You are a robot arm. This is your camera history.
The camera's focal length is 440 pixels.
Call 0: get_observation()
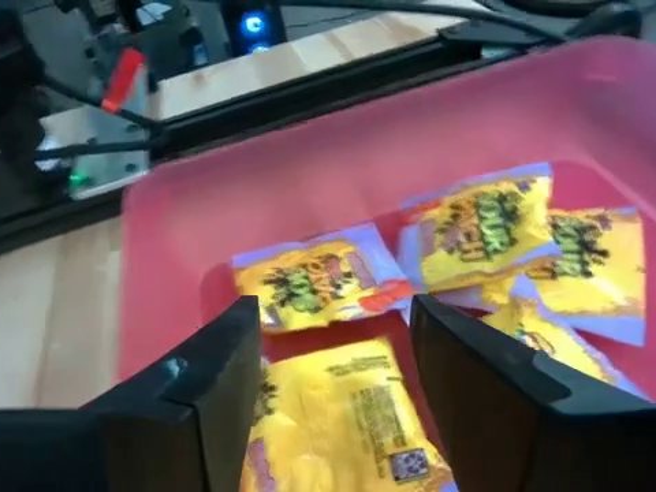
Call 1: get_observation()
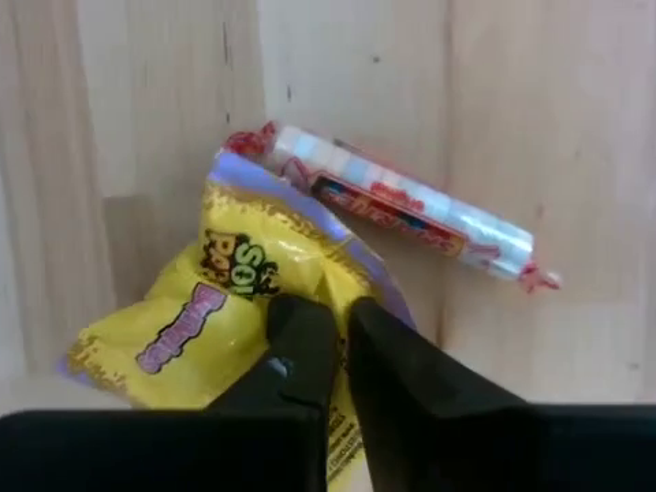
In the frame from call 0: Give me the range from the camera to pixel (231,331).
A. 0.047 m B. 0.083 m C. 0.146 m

B

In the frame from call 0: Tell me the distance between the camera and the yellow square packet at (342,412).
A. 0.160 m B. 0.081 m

A

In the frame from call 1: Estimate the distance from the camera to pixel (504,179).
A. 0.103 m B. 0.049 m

A

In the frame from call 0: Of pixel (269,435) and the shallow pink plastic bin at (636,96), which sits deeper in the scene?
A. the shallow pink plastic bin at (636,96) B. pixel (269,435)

A

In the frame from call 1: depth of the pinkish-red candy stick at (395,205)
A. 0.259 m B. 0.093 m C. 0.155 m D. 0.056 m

B

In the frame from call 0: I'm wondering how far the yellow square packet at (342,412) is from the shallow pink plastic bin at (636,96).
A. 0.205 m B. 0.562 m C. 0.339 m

A

